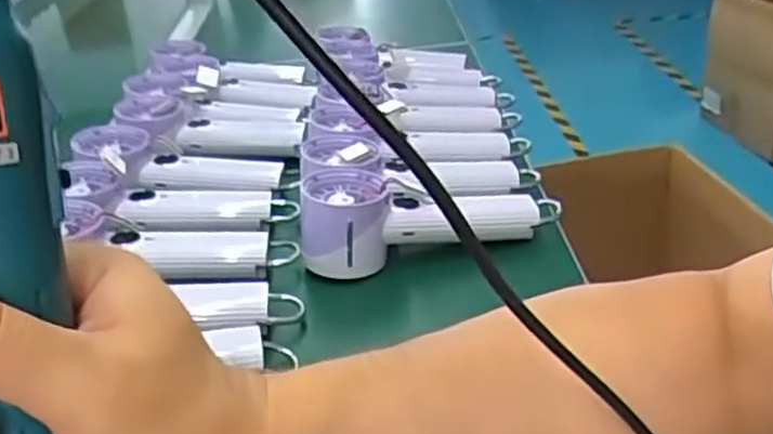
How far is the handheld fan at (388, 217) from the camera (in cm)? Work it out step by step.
Edge pixels: (299, 215), (556, 215)
Actual size ≈ 19.2 cm
Size in the image = 556 - 299 = 257 px
Focal length ≈ 750 px
Distance = focal length × actual size / size in the image = 750 × 19.2 / 257 = 56.0 cm
